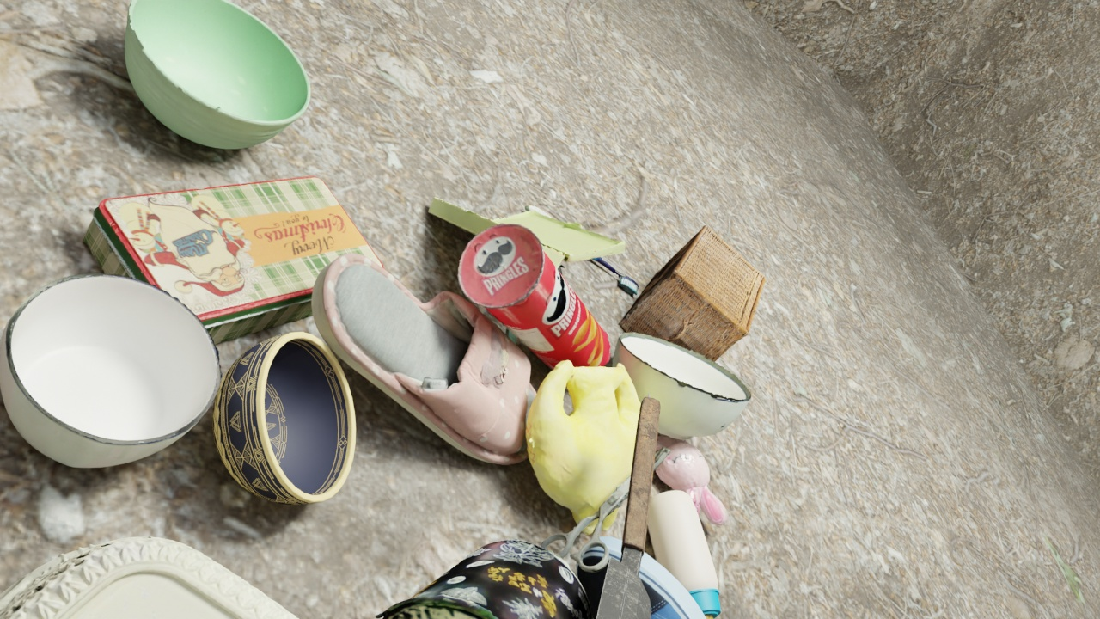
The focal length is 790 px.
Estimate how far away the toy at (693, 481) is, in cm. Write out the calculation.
Edge pixels: (659, 435), (725, 522)
True span across the view ≈ 11.4 cm
Span in pixels = √((725 − 659)² + (522 − 435)²) = 109 px
Depth = focal length × true span ÷ span in pixels = 790 × 11.4 ÷ 109 = 82.6 cm
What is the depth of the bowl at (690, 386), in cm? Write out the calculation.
Edge pixels: (615, 351), (740, 414)
True span across the view ≈ 15.1 cm
Span in pixels = √((740 − 615)² + (414 − 351)²) = 140 px
Depth = focal length × true span ÷ span in pixels = 790 × 15.1 ÷ 140 = 85.2 cm
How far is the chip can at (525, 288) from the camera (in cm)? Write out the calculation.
Edge pixels: (488, 228), (588, 366)
True span across the view ≈ 15.6 cm
Span in pixels = √((588 − 488)² + (366 − 228)²) = 170 px
Depth = focal length × true span ÷ span in pixels = 790 × 15.6 ÷ 170 = 72.5 cm
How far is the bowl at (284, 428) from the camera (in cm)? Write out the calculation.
Edge pixels: (289, 332), (289, 504)
True span across the view ≈ 11.5 cm
Span in pixels = 504 − 332 = 172 px
Depth = focal length × true span ÷ span in pixels = 790 × 11.5 ÷ 172 = 52.8 cm
